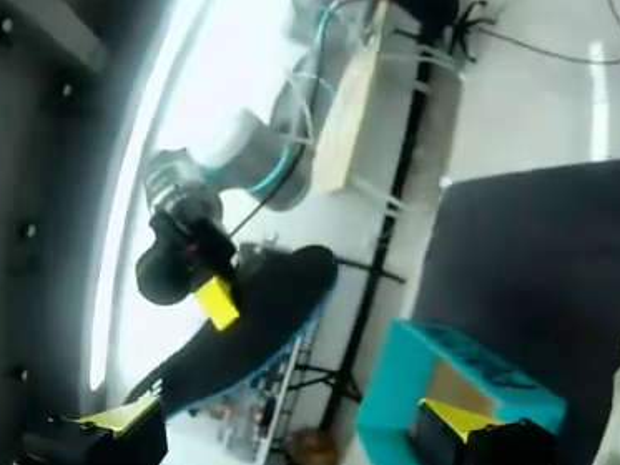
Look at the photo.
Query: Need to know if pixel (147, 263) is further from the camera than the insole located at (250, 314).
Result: Yep
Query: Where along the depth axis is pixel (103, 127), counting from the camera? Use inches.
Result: 104.9 inches
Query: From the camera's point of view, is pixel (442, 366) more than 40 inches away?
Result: Nope
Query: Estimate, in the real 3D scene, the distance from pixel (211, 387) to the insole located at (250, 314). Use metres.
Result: 0.065 metres
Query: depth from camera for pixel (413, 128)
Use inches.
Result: 131.9 inches
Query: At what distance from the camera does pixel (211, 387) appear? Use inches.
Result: 9.3 inches
